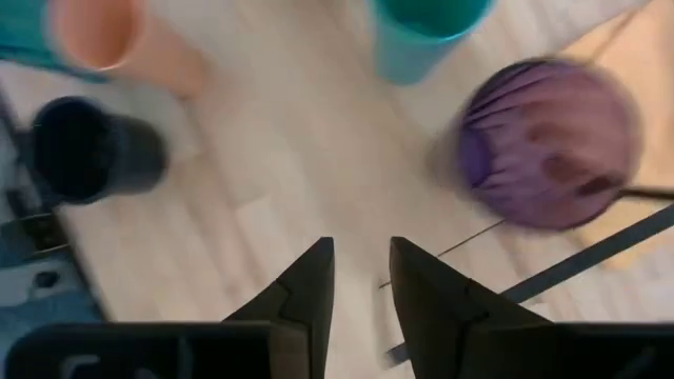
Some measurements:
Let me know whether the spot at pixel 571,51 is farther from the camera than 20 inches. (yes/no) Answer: no
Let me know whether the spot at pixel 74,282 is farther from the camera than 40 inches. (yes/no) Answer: no
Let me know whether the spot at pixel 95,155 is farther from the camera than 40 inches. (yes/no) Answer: no
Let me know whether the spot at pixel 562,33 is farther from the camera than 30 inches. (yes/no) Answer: no
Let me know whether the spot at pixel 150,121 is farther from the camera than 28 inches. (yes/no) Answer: no
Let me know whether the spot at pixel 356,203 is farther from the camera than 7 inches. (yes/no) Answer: yes
